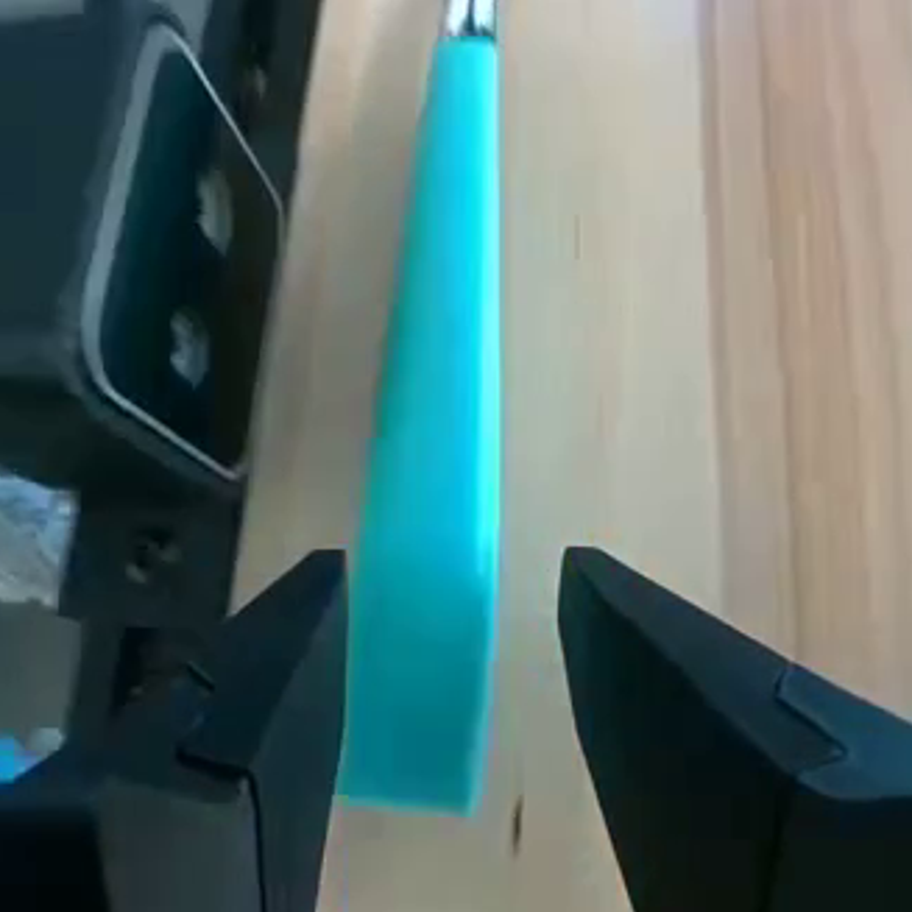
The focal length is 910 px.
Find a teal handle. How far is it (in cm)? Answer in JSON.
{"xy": [428, 548], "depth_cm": 11.3}
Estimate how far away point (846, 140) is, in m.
0.135
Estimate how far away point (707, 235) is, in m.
0.134
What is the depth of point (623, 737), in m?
0.087
